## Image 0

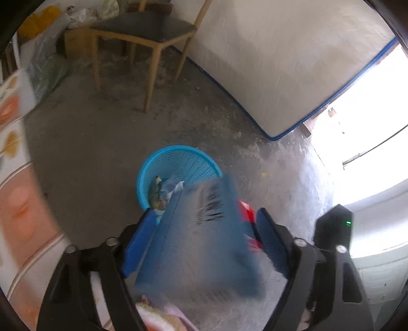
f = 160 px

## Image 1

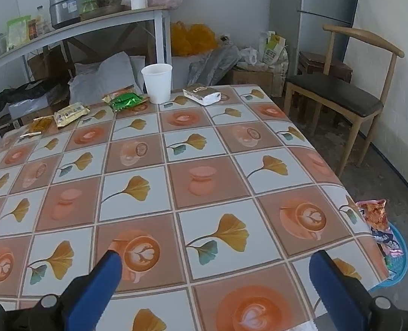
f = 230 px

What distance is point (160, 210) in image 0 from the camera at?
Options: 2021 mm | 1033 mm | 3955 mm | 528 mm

528 mm

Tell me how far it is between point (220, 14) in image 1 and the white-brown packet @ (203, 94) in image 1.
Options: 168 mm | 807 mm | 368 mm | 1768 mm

1768 mm

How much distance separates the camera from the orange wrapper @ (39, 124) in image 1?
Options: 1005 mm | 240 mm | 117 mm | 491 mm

491 mm

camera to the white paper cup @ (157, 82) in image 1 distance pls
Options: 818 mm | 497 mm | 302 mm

497 mm

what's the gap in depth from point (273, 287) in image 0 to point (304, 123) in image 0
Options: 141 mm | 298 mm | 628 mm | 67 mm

628 mm

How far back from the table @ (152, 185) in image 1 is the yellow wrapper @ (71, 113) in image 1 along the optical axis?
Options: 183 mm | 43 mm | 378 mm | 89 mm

183 mm

